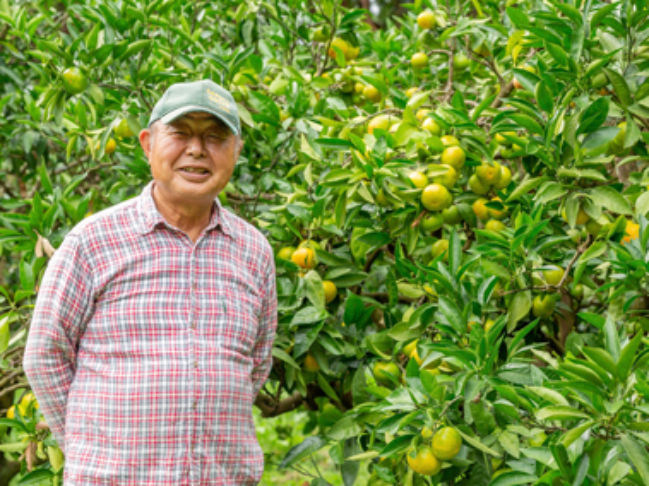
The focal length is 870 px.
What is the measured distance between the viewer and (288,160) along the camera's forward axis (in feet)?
9.16

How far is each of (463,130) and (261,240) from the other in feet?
2.00

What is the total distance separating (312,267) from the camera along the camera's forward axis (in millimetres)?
2366

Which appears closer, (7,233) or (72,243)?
(72,243)

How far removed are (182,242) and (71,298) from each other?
276mm

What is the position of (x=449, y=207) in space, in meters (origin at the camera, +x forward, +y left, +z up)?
(2.30, -0.33, 0.09)

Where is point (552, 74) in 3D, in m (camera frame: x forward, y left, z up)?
(2.06, -0.54, 0.40)

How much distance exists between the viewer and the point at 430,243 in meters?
2.38

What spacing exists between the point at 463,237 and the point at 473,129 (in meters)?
0.35

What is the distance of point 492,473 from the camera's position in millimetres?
1966

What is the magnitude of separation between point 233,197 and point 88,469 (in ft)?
3.73

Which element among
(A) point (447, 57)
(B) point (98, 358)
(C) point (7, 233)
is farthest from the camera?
(A) point (447, 57)

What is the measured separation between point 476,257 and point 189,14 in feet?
6.02

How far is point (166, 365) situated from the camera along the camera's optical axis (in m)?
1.90

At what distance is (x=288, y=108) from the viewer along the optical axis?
8.85ft

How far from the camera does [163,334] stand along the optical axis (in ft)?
6.29

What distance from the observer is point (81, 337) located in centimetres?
198

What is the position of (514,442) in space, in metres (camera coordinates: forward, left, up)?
(1.81, -0.39, -0.41)

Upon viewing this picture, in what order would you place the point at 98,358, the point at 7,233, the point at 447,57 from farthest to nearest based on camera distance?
the point at 447,57 > the point at 7,233 > the point at 98,358

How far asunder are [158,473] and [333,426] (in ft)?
1.68

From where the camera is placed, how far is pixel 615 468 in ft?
5.41

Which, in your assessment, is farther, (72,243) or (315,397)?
(315,397)

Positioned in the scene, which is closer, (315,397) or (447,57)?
(315,397)
